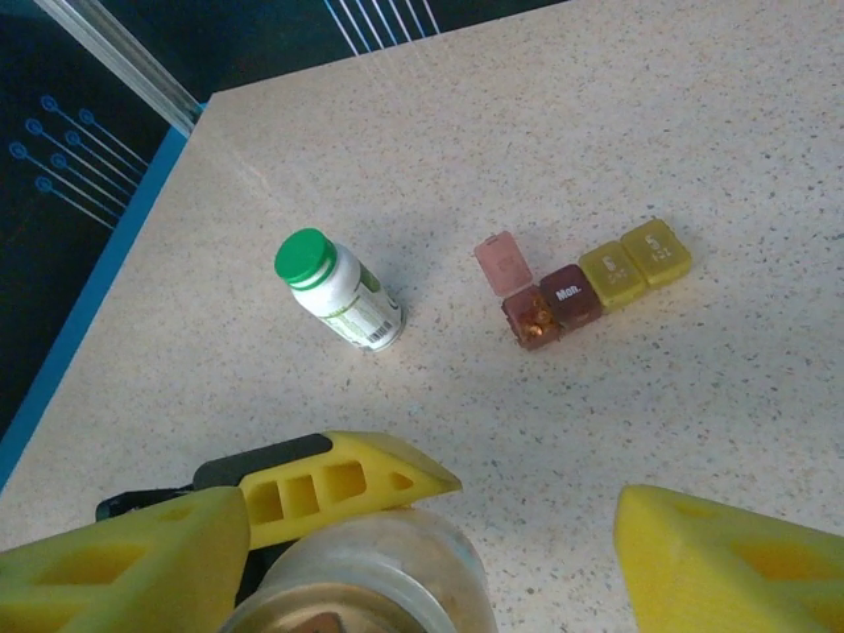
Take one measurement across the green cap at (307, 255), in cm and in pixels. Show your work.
True size ~ 3.8 cm
Opposite edges: (285, 281), (325, 237)
Size in the image = sqrt((325 - 285)**2 + (281 - 237)**2) = 59 px
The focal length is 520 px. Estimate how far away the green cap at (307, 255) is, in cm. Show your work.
Depth = focal length * true size / size in the image = 520 * 3.8 / 59 = 33.5 cm
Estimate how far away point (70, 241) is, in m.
0.658
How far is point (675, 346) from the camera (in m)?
0.311
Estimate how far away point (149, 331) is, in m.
0.549
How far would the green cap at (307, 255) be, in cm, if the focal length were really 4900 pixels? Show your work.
Depth = focal length * true size / size in the image = 4900 * 3.8 / 59 = 315.6 cm
